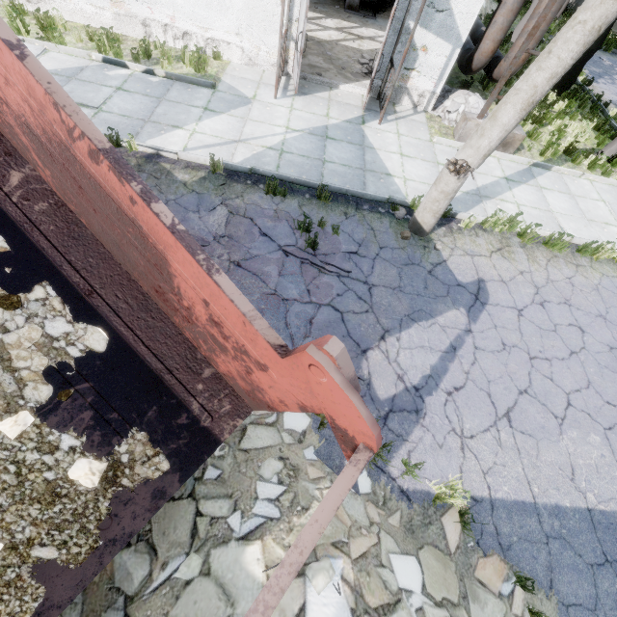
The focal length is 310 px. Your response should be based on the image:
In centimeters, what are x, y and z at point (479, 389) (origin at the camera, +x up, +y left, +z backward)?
(-127, -268, -482)

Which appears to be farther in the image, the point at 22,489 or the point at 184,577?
the point at 184,577

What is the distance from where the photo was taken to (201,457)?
7.93ft

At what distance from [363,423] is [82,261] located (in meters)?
2.49

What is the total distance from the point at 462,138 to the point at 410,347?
23.6 ft

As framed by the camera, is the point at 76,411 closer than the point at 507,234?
Yes

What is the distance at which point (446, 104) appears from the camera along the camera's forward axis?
9586 mm

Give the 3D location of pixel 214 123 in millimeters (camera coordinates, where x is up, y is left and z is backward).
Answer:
(4318, 2198, -7215)

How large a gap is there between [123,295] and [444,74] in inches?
417

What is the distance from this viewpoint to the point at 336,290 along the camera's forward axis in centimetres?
533

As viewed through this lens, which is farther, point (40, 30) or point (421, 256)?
point (40, 30)

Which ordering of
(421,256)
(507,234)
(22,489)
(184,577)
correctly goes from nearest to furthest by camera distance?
1. (22,489)
2. (184,577)
3. (421,256)
4. (507,234)

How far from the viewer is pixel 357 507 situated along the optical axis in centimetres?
348

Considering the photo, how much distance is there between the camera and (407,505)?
3.80 m

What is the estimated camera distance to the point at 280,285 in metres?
5.13

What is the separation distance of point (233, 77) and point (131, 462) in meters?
9.80

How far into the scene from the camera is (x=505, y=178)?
8336 mm

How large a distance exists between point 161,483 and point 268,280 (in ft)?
11.3

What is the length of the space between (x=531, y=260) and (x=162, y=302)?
24.5 ft

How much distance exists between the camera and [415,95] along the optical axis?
9.30 metres

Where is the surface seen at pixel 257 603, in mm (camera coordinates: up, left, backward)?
(-973, 167, -1020)

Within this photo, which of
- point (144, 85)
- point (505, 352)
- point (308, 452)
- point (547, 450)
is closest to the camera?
point (308, 452)

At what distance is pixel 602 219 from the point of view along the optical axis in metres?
8.16
